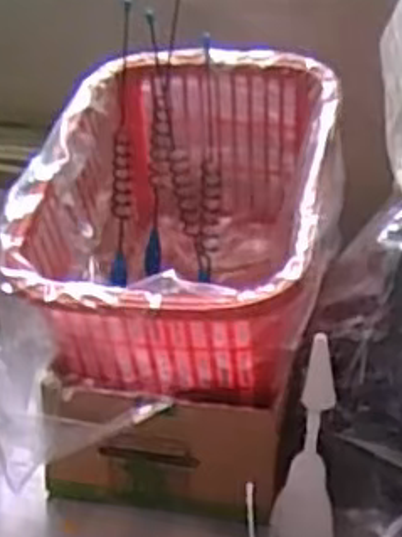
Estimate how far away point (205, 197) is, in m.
0.482
